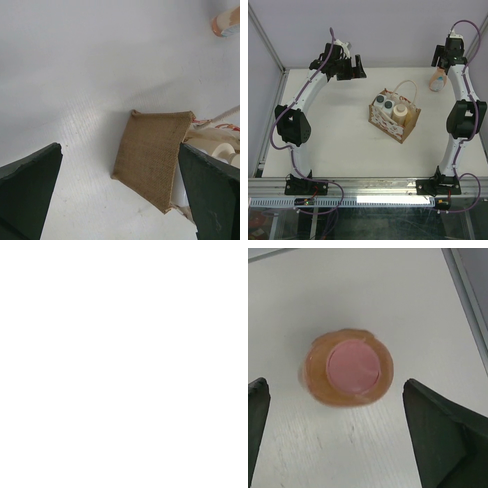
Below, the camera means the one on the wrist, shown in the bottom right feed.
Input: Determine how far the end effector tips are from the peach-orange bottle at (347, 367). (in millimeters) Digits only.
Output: 12
